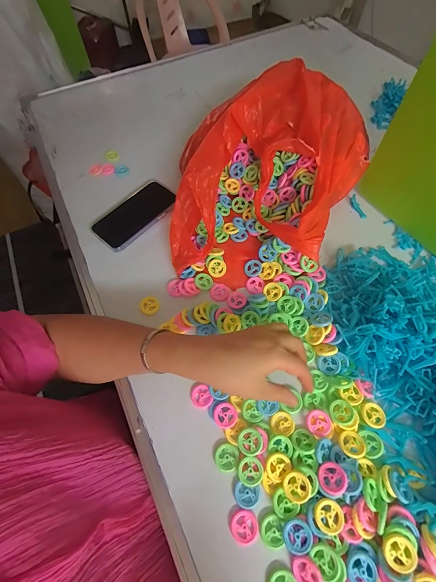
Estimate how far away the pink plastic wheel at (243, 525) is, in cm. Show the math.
Edge pixels: (243, 509), (243, 546)
True size across the view ≈ 4.0 cm
Size in the image = 546 - 509 = 37 px
Focal length ≈ 270 px
Depth = focal length · true size / size in the image = 270 · 4.0 / 37 = 29.2 cm
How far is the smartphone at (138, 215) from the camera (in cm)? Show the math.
Edge pixels: (102, 241), (167, 188)
True size across the view ≈ 15.5 cm
Size in the image = √((167 - 102)² + (241 - 188)²) = 84 px
Depth = focal length · true size / size in the image = 270 · 15.5 / 84 = 49.8 cm
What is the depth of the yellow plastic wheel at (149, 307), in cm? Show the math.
Edge pixels: (139, 306), (159, 306)
True size across the view ≈ 3.2 cm
Size in the image = 159 - 139 = 20 px
Depth = focal length · true size / size in the image = 270 · 3.2 / 20 = 43.2 cm
